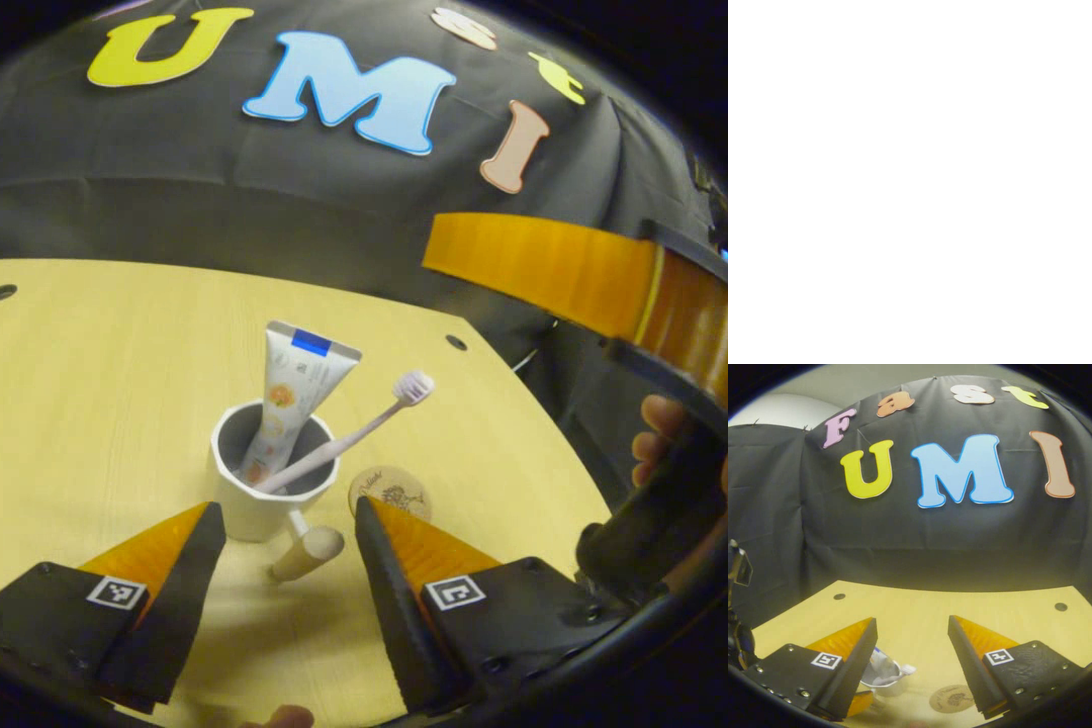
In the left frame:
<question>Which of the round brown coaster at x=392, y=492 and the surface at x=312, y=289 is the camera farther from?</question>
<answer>The surface at x=312, y=289</answer>
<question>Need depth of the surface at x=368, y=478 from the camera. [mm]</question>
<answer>Roughly 346 millimetres</answer>
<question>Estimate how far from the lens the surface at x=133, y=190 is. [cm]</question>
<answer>Roughly 42.6 centimetres</answer>
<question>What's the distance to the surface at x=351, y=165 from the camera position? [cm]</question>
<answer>Roughly 54.3 centimetres</answer>
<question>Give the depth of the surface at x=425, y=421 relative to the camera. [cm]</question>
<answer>Roughly 47.3 centimetres</answer>
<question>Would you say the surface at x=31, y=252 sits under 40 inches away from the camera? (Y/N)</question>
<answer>Y</answer>
